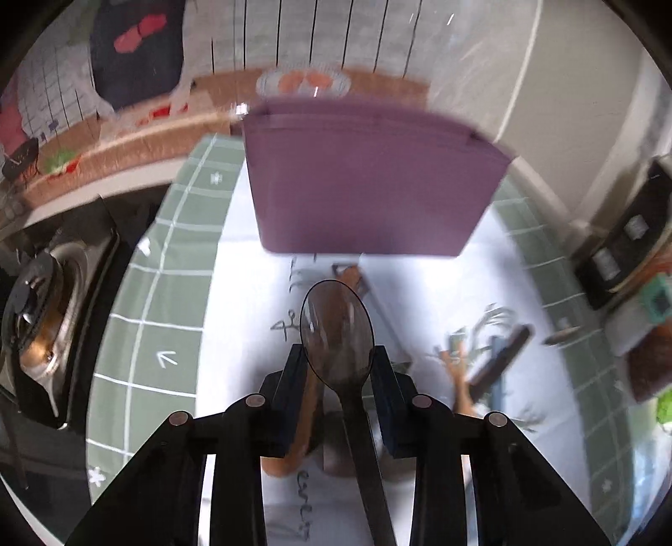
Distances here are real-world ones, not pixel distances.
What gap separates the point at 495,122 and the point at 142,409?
0.54 m

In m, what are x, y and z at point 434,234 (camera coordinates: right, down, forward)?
(0.080, -0.040, 0.199)

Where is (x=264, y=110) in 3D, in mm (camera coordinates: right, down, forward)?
(-52, -124, 149)

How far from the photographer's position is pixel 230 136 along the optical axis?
0.28m

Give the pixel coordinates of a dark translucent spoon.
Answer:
[337,332]

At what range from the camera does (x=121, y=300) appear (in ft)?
0.48

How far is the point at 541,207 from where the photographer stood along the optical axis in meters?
0.25

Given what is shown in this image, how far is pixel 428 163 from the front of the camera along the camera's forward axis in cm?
14.5

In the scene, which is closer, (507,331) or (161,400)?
(161,400)

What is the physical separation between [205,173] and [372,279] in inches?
8.43

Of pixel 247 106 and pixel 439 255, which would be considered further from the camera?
pixel 247 106

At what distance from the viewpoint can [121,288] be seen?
0.497ft

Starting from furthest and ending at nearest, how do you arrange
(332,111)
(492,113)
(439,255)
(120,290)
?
(492,113)
(439,255)
(332,111)
(120,290)

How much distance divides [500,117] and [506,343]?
361mm

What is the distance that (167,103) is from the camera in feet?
0.75

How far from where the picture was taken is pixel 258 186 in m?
0.15

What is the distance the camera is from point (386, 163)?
0.14 meters

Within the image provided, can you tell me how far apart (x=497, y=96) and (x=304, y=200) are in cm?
36.9
